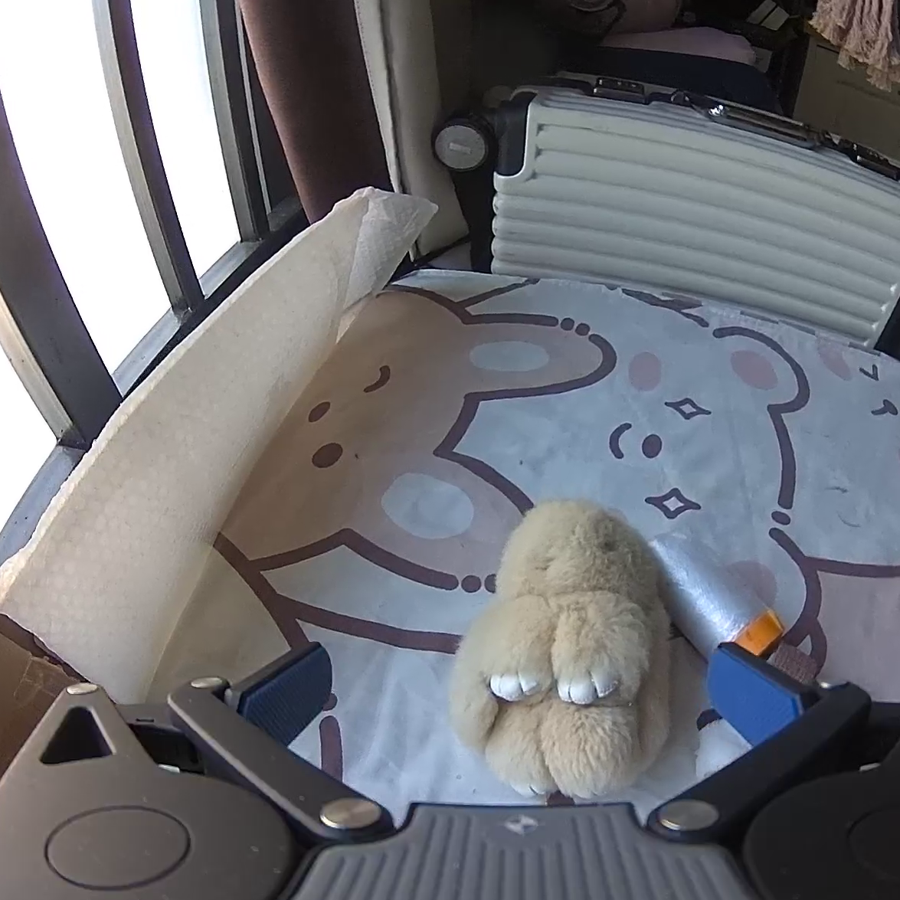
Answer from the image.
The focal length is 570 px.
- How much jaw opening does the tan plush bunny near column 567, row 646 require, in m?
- The tan plush bunny near column 567, row 646: about 0.106 metres.
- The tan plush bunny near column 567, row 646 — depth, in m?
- The camera is 0.246 metres from the tan plush bunny near column 567, row 646.
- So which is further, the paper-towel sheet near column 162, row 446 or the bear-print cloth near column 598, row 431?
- The bear-print cloth, I'd say.
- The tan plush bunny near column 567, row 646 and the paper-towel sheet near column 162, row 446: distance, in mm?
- Roughly 231 millimetres.
